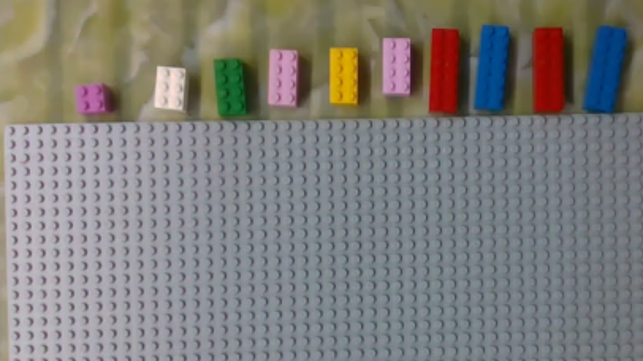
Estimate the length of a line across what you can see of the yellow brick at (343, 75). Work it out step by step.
Physical span ~ 3.2 cm
Endpoints: (343, 48), (343, 103)
Apparent span = 103 - 48 = 55 px
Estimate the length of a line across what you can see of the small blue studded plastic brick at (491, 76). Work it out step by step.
Physical span ~ 4.9 cm
Endpoints: (488, 110), (496, 25)
Apparent span = sqrt((496 - 488)**2 + (110 - 25)**2) = 85 px
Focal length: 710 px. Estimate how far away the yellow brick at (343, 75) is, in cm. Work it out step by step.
Depth = focal length * physical span / apparent span = 710 * 3.2 / 55 = 41.3 cm
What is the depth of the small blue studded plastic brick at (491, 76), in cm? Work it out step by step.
Depth = focal length * physical span / apparent span = 710 * 4.9 / 85 = 40.9 cm
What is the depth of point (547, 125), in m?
0.42
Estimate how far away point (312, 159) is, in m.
0.42
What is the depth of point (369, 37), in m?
0.42
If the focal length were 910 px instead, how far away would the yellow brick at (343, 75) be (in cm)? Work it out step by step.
Depth = focal length * physical span / apparent span = 910 * 3.2 / 55 = 52.9 cm
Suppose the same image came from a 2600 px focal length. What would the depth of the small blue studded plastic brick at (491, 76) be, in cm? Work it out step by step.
Depth = focal length * physical span / apparent span = 2600 * 4.9 / 85 = 149.9 cm
